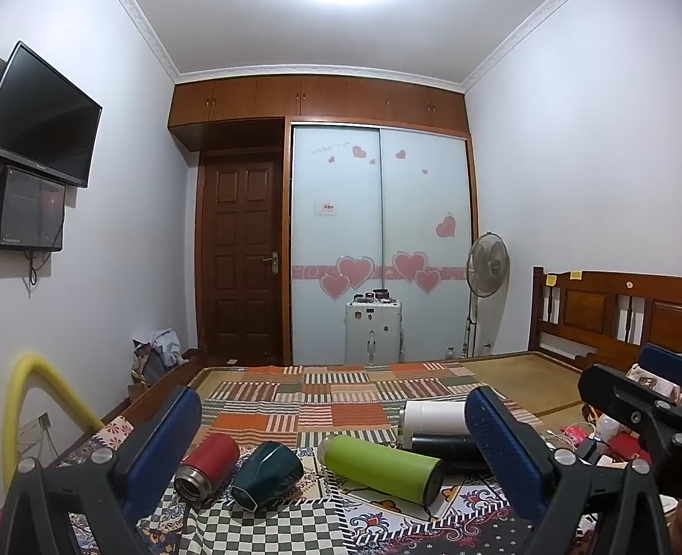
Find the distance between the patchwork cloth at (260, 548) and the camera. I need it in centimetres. 24.1 centimetres
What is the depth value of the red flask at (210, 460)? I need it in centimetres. 34.4 centimetres
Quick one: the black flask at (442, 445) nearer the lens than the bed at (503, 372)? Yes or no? yes
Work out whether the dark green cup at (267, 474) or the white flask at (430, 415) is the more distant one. the white flask
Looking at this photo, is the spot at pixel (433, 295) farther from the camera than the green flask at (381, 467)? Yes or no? yes
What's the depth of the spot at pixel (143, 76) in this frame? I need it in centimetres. 152.3 centimetres
